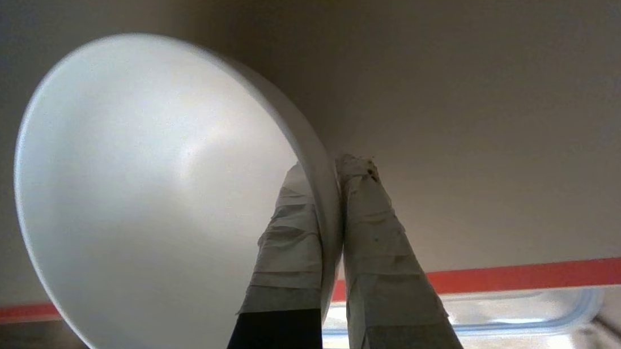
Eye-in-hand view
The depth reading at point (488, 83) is 15.1 cm.
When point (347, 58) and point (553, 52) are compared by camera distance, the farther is point (347, 58).
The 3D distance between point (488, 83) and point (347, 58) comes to 6.1 cm.
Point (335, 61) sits 17.1 cm from the camera.
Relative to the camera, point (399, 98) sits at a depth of 16.2 cm.
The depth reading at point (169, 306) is 14.9 cm.
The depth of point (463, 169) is 15.1 cm.
